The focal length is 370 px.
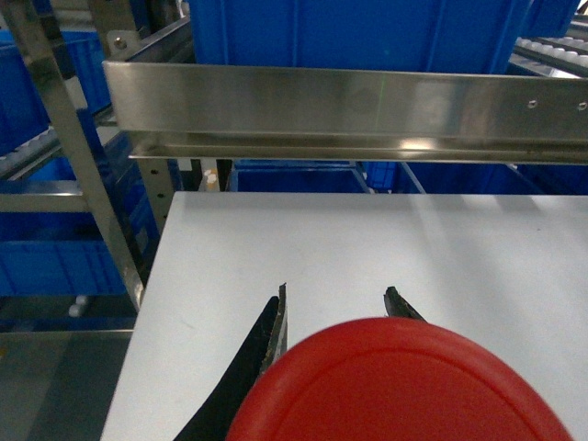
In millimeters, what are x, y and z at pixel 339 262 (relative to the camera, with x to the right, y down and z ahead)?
(42, 36, 410)

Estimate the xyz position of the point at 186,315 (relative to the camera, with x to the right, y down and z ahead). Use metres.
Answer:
(-0.112, 0.084, 0.359)

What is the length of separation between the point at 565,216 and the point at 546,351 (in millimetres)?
229

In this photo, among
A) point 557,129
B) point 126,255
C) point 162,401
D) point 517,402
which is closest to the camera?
point 517,402

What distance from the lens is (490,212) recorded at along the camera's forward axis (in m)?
0.48

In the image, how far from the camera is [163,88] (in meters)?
0.38

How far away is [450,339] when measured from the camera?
0.07m

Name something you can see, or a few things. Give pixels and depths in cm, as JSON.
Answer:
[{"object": "red button", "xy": [396, 382], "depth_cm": 6.2}]

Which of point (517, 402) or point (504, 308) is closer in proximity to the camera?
point (517, 402)

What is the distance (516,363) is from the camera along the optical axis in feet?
1.09

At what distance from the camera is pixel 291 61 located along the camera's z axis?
0.35 metres

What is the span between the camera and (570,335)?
0.36 metres

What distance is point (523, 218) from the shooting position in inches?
18.81

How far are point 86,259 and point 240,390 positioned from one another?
35.30 inches

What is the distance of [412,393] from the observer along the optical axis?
0.06 meters

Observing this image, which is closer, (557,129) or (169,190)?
(557,129)

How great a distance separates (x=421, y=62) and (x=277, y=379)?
0.36 metres
